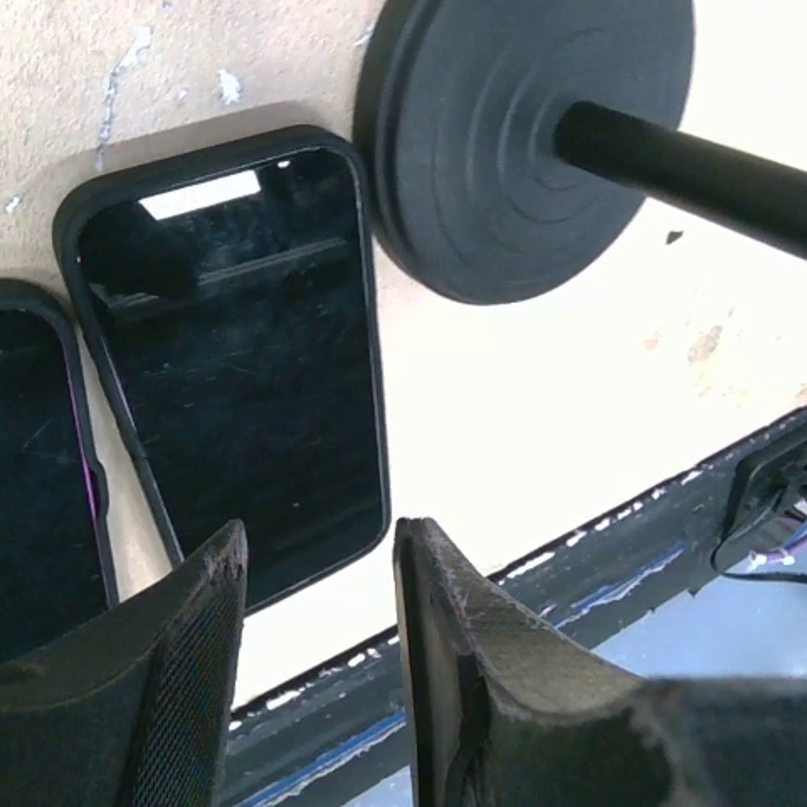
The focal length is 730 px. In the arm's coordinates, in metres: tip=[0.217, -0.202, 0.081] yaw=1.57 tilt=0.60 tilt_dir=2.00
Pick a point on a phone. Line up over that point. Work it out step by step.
Phone: pixel (231, 353)
Where the gripper would land: (220, 393)
Error right in the image ≈ 0.004 m
Error up in the image ≈ 0.011 m
Image right, in the arm's axes = (cos(yaw), sin(yaw)) = (cos(1.57), sin(1.57)) = (0.001, 1.000)
Image up, in the arm's axes = (-sin(yaw), cos(yaw)) = (-1.000, 0.001)
Move = error right × image right + error up × image up = 0.004 × (0.001, 1.000) + 0.011 × (-1.000, 0.001) = (-0.011, 0.004) m
Target = tip + move = (0.217, -0.202) + (-0.011, 0.004) = (0.206, -0.198) m
Distance to move = √((-0.011)² + 0.004²) = 0.012 m
Lined up to begin with (within 0.02 m)? 0.012 < 0.02, so yes
